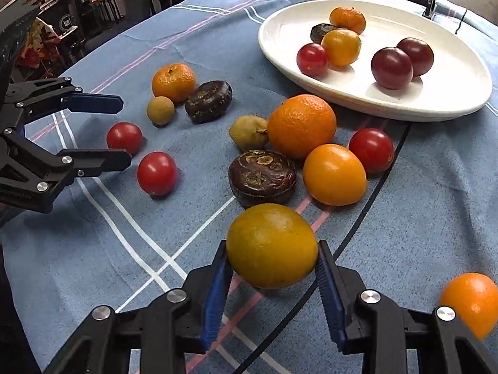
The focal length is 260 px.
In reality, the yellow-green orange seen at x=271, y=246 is 4 cm wide.
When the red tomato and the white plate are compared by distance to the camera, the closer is the red tomato.
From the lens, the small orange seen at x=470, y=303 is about 9 cm away.
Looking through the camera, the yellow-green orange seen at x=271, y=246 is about 10 cm away.
